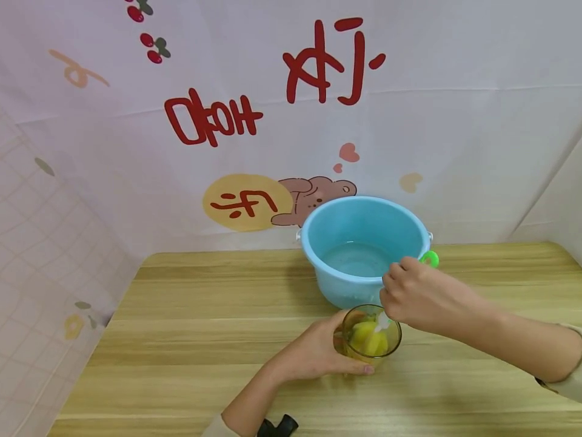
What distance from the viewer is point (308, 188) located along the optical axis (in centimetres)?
57.2

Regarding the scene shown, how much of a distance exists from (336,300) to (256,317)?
17.2 centimetres

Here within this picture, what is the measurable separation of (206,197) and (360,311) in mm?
373

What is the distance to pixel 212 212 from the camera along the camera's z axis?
1.986 feet

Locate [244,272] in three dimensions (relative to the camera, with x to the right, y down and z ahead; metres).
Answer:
(-0.104, 0.136, 0.654)

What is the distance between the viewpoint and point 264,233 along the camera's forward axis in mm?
668

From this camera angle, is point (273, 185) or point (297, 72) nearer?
point (297, 72)

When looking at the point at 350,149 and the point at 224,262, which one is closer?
the point at 350,149

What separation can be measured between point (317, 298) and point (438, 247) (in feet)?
1.111

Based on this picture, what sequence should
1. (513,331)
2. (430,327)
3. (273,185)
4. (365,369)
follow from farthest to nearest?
(273,185) → (365,369) → (430,327) → (513,331)

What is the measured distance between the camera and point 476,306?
0.265 m

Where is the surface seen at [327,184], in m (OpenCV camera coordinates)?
(0.073, -0.075, 0.566)

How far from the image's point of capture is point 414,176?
52.7 cm

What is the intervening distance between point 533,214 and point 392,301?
50.3 centimetres

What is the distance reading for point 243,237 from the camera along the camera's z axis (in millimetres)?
662

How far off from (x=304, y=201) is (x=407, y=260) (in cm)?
31.3

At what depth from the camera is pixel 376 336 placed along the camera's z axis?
1.340 ft

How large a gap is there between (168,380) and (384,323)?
1.236 feet

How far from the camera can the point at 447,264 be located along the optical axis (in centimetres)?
62.6

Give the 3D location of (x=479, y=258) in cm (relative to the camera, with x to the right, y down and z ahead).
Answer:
(44.3, 10.4, 63.0)

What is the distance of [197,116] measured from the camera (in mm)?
438

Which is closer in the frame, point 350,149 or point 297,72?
point 297,72

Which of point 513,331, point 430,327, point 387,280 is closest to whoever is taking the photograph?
point 513,331
